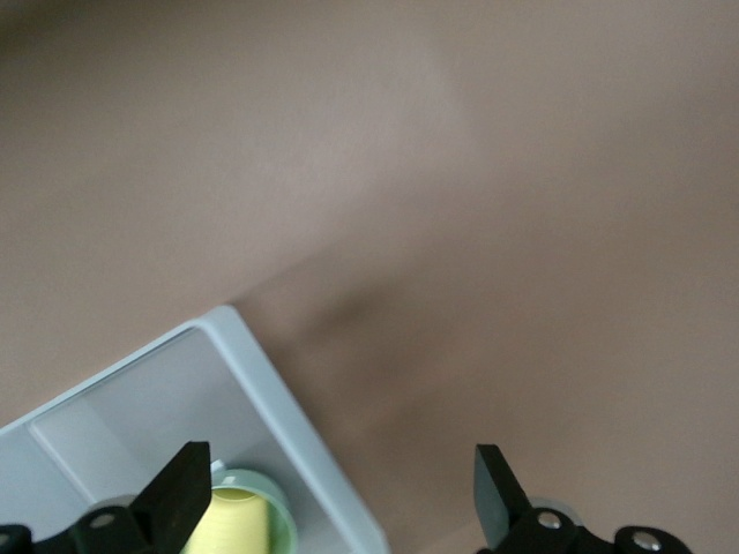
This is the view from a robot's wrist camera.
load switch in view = NO.
pixel of the cup = (229,526)
dist point (111,416) to point (443,440) (centimetres) = 33
